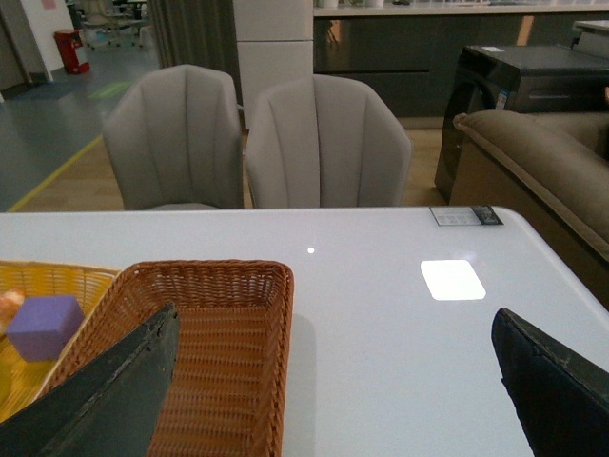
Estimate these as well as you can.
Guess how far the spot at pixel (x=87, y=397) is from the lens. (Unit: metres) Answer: 0.066 m
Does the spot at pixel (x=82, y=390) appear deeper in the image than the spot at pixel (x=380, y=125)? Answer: nope
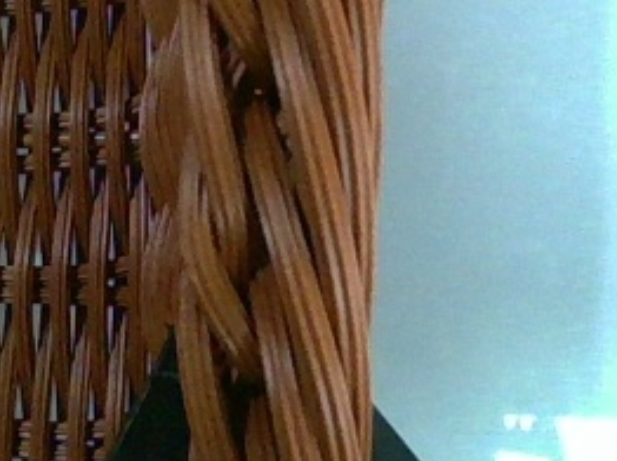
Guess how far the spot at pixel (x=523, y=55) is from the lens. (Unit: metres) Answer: 0.142 m
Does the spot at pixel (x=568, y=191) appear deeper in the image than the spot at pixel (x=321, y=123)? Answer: yep
